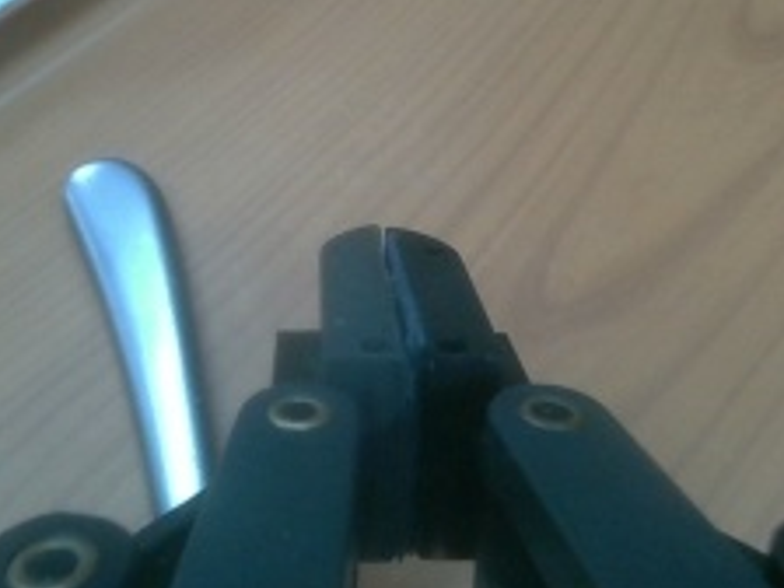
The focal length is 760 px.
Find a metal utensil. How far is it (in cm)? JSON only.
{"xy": [113, 201], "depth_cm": 15.1}
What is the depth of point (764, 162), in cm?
17.4
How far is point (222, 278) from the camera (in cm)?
14.8
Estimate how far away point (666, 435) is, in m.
0.14
